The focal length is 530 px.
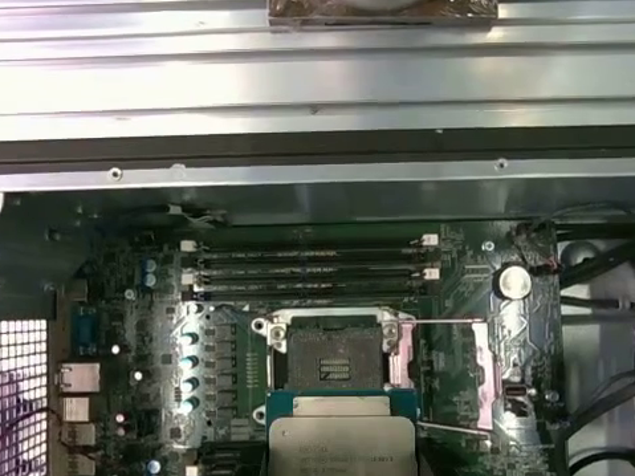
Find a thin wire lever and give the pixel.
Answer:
(454, 428)

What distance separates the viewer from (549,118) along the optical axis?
0.366 metres

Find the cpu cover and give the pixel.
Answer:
[484, 369]

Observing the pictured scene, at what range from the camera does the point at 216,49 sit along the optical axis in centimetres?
37.8

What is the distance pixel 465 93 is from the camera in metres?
0.371

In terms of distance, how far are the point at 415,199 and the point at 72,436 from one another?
0.244m

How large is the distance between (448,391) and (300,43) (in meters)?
0.258

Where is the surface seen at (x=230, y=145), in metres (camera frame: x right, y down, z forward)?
(-0.031, -0.033, 0.190)

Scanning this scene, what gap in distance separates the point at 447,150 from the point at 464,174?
0.010 metres

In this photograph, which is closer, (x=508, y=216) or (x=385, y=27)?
(x=508, y=216)

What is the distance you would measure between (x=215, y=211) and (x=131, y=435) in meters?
0.149

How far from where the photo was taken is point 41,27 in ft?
1.241

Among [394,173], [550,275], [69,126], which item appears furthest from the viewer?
[69,126]

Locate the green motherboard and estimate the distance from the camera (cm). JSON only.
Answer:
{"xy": [130, 341], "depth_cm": 32.8}

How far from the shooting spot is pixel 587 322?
0.343 m

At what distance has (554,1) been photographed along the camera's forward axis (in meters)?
0.375

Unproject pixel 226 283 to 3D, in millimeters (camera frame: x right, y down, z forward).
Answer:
(-58, 29, 331)

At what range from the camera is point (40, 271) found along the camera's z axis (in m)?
0.255

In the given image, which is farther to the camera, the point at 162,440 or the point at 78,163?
the point at 162,440

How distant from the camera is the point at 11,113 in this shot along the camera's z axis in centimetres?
37.0
